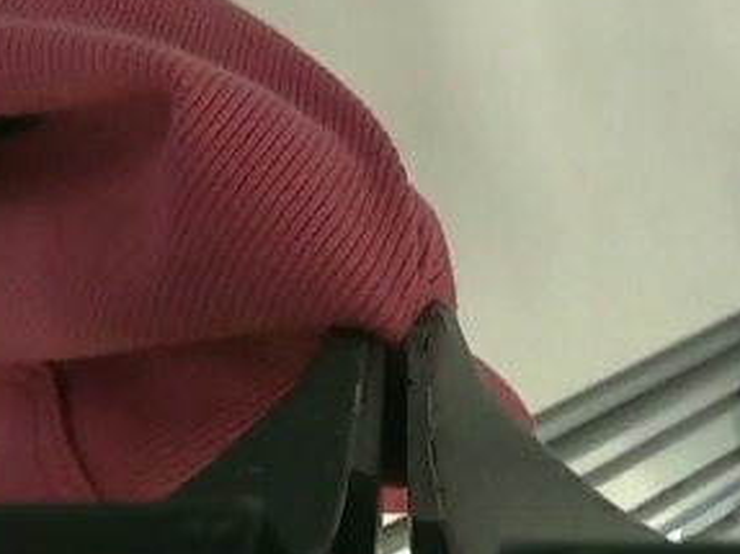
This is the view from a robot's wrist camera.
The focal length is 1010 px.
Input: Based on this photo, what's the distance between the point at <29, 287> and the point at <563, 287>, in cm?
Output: Approximately 36cm.
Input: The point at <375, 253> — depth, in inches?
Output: Approximately 5in.
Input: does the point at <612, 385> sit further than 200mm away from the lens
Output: Yes.
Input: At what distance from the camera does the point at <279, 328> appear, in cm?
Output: Approximately 14cm.
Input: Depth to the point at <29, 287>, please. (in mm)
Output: Approximately 144mm.
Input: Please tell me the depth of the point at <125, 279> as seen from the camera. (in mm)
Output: Approximately 137mm.
